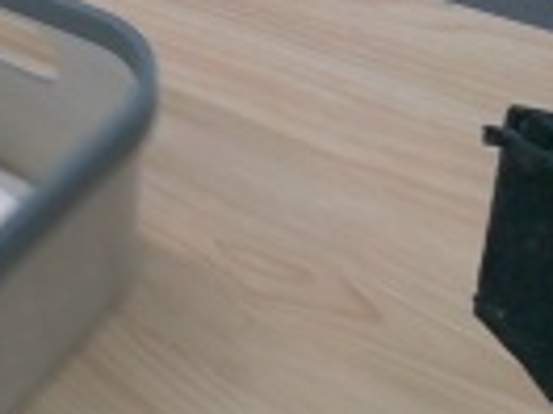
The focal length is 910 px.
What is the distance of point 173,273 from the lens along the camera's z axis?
31.9cm

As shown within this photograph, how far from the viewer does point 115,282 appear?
0.295 meters

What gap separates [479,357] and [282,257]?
7.0cm

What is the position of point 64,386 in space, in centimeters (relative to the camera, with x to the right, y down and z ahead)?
(-6.6, 5.7, 28.5)

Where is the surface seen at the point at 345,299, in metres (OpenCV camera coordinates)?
(0.021, 0.030, 0.318)

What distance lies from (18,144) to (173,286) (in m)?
0.080

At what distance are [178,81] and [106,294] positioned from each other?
13.0cm

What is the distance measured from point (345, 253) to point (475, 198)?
0.057m

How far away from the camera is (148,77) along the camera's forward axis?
0.254 meters

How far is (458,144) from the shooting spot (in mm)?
377

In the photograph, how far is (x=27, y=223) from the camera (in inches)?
8.60

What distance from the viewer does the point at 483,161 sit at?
1.218ft

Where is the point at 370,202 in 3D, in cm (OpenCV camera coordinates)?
(3.3, -0.2, 35.0)

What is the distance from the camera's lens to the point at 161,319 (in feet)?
1.004

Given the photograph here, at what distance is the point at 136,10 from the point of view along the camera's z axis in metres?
0.431

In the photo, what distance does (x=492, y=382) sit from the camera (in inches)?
11.87

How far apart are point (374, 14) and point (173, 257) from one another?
175mm
